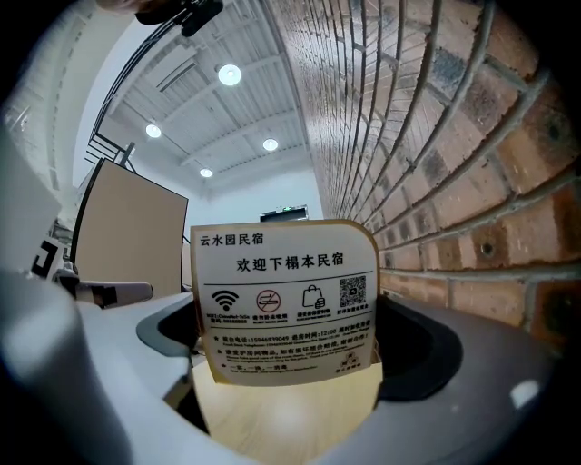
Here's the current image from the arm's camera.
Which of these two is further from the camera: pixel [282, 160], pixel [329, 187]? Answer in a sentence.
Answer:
The more distant is pixel [282, 160].
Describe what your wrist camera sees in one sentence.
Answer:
A fisheye view from the gripper shows a printed sign with Chinese text and icons held upright over a light wooden surface, with a brick wall on the right and a white ceiling with round lights above.
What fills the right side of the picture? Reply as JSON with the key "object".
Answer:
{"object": "brick wall"}
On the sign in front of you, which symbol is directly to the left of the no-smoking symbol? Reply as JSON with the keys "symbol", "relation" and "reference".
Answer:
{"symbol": "Wi-Fi symbol", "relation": "left of", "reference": "no-smoking symbol"}
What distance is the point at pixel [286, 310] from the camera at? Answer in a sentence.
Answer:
It's roughly 0.08 metres from the lens.
